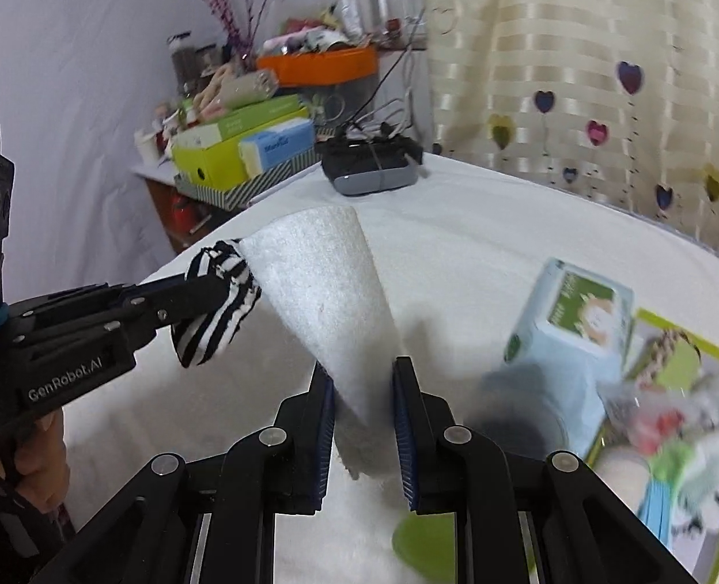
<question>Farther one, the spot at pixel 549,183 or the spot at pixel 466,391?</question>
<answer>The spot at pixel 549,183.</answer>
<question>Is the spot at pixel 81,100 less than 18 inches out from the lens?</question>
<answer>No.</answer>
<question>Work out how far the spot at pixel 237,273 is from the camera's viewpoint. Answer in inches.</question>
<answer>6.7 inches.</answer>
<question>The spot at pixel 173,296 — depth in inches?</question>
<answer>5.9 inches.</answer>
